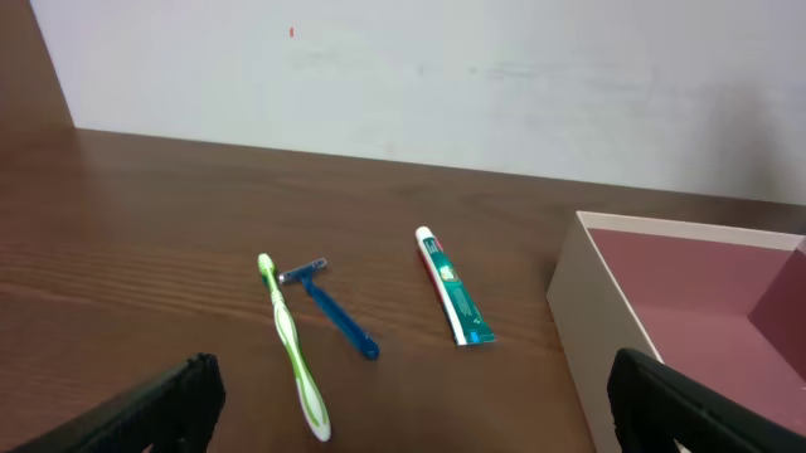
Were the toothpaste dragged directly toward the gripper, would it drift left or right in this view? left
If the gripper visits the toothpaste and then comes home, is the homeward part of the trip rightward as seen from the wrist camera? no
